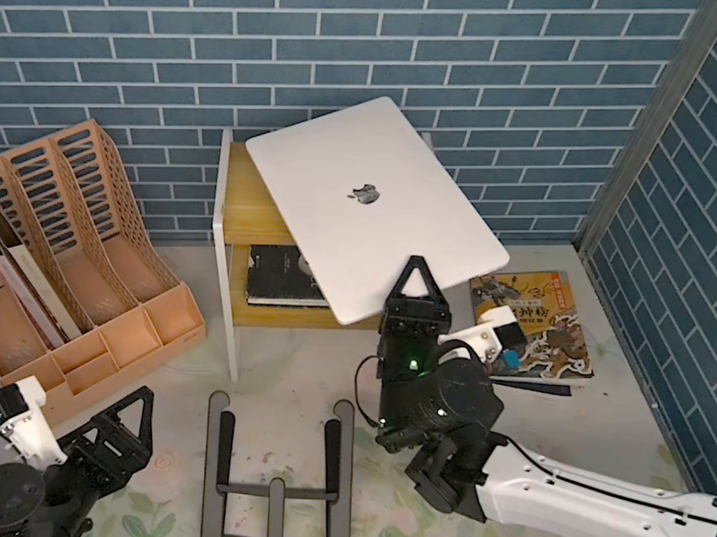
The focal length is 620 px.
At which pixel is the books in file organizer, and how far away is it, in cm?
(53, 328), 93.8 cm
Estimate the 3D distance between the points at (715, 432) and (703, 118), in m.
0.47
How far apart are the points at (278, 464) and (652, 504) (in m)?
0.55
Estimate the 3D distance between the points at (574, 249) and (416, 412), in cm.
86.6
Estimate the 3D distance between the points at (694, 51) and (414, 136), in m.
0.50
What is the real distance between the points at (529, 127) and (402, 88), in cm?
24.4
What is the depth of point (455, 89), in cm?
100.9
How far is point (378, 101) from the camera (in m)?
0.84
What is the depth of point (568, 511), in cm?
51.1
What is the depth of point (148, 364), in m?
1.02
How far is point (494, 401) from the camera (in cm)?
54.3
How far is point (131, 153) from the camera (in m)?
1.10
